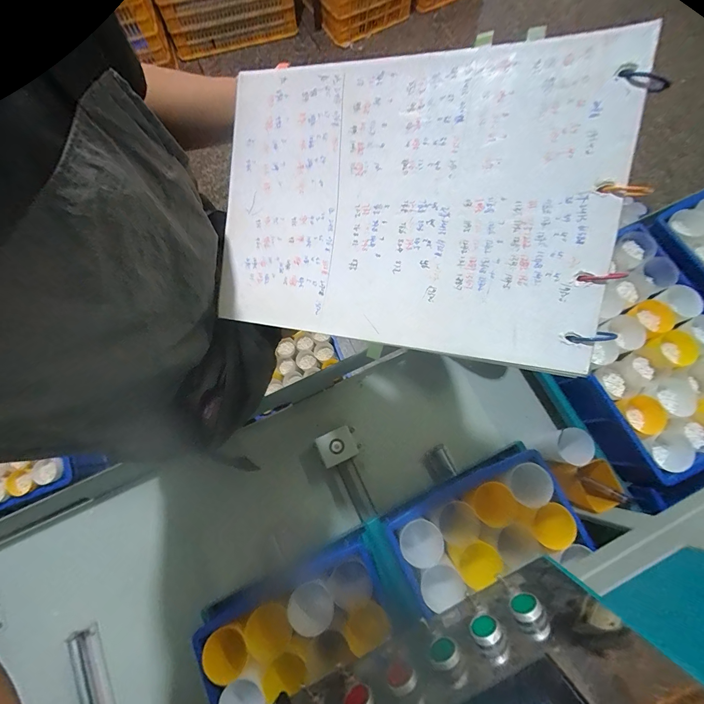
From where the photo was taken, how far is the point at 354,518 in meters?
0.65

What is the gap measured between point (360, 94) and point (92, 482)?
78.5cm

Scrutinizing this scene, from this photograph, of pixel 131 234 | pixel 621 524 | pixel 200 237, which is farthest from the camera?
pixel 621 524

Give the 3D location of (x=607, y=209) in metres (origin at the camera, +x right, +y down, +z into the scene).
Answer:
(0.153, -0.085, 0.206)

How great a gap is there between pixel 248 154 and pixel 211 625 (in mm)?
613

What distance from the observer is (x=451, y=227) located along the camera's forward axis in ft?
0.79

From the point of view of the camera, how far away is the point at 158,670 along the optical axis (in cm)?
60.7

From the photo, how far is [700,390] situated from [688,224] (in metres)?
0.34

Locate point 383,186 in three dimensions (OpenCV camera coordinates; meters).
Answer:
(0.023, -0.123, 0.256)

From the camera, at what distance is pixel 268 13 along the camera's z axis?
4.903 feet

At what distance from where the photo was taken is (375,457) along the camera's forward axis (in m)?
0.70

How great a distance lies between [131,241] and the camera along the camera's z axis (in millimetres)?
206

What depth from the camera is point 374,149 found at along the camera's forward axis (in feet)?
0.84

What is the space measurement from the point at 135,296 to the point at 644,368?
2.427 ft

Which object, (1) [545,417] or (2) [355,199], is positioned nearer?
(2) [355,199]

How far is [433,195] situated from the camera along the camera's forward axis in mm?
243

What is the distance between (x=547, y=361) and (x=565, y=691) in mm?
246

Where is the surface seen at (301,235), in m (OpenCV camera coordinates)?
(-0.041, -0.095, 0.281)

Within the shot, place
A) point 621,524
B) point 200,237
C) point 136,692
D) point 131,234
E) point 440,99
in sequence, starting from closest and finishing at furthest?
1. point 131,234
2. point 440,99
3. point 200,237
4. point 621,524
5. point 136,692

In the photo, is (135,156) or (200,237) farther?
(200,237)

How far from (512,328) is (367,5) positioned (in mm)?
1883

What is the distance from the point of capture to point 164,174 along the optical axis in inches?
8.80
